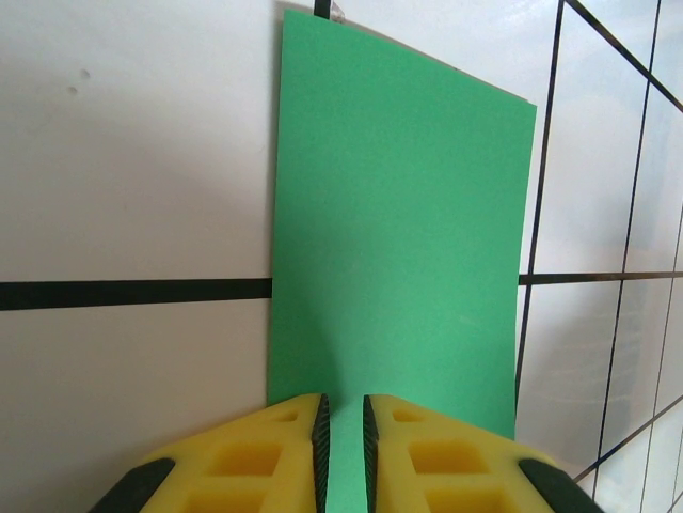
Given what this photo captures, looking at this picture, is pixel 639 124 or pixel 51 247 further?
pixel 639 124

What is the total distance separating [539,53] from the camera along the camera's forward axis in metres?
0.139

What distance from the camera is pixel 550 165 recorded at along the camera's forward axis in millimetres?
152

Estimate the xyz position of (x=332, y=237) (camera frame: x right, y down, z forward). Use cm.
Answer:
(-0.2, -0.5, 9.2)

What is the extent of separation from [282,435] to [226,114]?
0.185 feet

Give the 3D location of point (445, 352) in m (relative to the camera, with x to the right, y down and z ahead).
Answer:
(0.031, 0.027, 0.122)

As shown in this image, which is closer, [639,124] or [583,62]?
[583,62]

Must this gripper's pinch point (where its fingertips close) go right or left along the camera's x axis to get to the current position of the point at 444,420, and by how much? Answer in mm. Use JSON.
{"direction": "right", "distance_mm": 18}

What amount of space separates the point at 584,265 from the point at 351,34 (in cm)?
14.9

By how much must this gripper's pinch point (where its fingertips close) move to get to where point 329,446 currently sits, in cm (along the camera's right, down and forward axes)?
(-0.4, 0.8, 0.1)

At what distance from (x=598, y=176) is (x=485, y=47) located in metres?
0.097

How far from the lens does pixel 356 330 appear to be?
10.0cm

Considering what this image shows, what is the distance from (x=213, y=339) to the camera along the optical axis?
0.253 ft

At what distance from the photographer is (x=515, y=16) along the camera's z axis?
0.420ft

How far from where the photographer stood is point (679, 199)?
26.9 centimetres

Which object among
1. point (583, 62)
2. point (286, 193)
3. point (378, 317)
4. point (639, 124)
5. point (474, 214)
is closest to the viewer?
point (286, 193)

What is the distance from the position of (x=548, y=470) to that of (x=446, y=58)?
0.317 ft

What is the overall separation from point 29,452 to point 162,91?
0.058 m

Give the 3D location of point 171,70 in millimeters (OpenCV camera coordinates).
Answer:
(-27, -30, 67)

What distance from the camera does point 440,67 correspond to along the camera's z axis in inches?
4.24

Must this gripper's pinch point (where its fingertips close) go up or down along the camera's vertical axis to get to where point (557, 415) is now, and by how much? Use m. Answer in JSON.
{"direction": "down", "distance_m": 0.033}

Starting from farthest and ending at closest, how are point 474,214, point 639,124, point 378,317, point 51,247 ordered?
point 639,124
point 474,214
point 378,317
point 51,247

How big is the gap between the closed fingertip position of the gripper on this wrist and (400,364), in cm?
2.3

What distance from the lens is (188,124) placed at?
0.070 metres

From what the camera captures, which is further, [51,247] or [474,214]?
[474,214]

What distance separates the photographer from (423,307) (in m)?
0.114

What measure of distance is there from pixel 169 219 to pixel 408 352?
70 mm
